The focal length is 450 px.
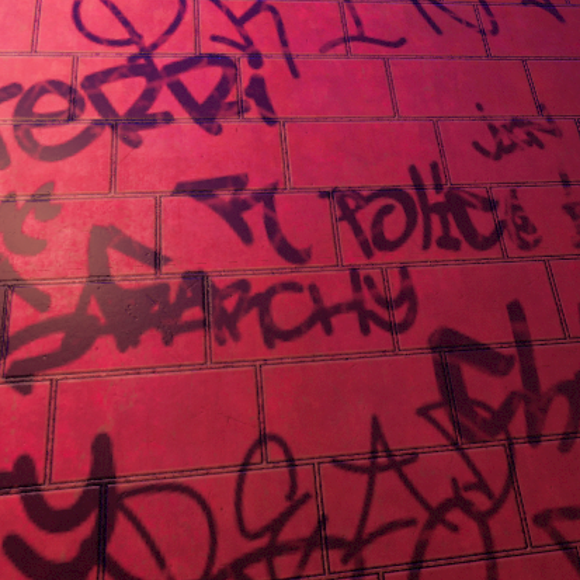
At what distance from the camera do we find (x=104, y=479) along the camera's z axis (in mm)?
2077

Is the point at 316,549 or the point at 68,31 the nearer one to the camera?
the point at 316,549

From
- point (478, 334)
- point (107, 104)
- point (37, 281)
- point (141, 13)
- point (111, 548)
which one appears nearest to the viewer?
point (111, 548)

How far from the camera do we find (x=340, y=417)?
7.47ft

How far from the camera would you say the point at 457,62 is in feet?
10.2

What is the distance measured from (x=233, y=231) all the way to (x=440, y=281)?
1.21 metres

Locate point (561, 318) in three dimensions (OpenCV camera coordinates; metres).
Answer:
(1.55, 0.16, 2.58)

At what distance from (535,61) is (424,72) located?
842mm

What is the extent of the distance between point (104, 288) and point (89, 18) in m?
1.85

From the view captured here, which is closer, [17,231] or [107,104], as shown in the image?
[17,231]

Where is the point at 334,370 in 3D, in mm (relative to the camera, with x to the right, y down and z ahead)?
(234, 420, 2350)

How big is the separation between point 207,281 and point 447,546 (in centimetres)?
177

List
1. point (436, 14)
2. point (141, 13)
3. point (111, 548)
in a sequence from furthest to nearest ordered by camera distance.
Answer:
point (436, 14) > point (141, 13) > point (111, 548)

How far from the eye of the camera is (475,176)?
9.28 feet

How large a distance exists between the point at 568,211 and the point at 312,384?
1.95 m

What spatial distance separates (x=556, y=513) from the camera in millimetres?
2240

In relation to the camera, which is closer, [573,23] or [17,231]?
[17,231]

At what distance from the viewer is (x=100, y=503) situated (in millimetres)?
2043

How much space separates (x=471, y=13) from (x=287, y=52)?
1422 mm

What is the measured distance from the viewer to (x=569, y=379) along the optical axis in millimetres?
2470

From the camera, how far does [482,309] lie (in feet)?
8.36

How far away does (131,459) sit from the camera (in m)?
2.11

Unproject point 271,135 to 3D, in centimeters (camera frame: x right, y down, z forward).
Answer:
(-11, -95, 277)
